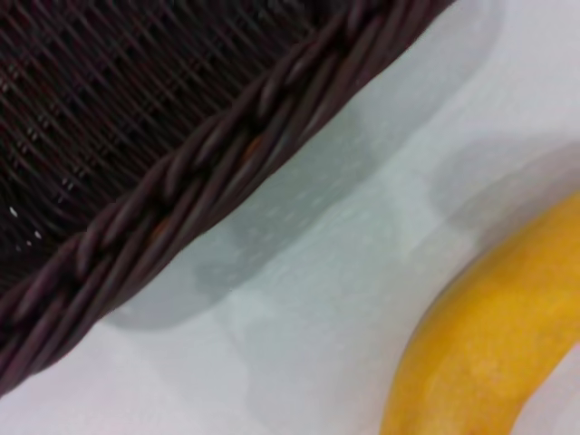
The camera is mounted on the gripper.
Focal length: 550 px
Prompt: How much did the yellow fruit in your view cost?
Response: I can't tell the price of the fruit from a photo.

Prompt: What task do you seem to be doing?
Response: Possibly putting a banana in a basket

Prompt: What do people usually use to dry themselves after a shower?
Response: A towel

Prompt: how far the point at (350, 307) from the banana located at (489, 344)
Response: Around 0.054 metres.

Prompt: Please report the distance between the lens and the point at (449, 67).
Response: 0.223 metres.

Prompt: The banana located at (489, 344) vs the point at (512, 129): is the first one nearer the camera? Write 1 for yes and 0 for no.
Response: 1

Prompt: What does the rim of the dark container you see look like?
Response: It has a thick, braided rim made of twisted strands.

